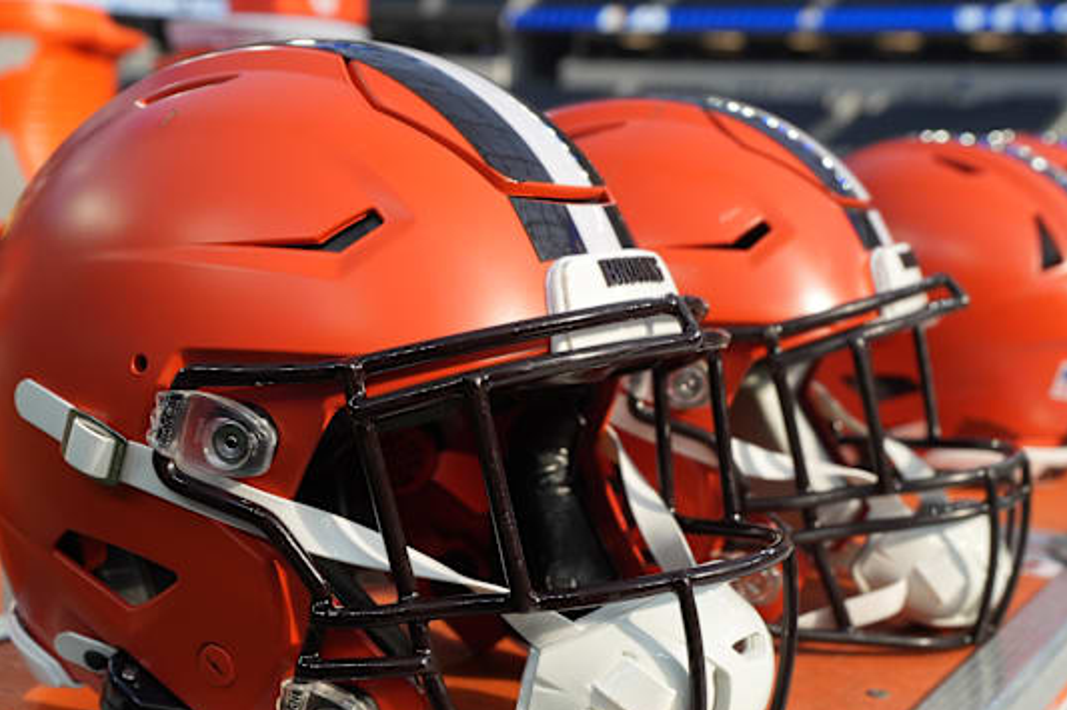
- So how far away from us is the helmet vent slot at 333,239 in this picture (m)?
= 0.708
